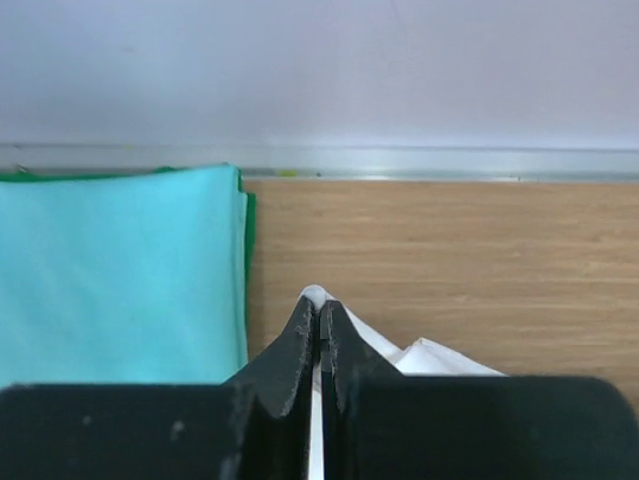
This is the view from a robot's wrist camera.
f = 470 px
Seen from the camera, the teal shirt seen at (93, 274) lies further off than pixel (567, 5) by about 3.1 inches.
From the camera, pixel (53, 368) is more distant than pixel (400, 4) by 2.3 inches.
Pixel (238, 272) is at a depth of 13.4 inches.
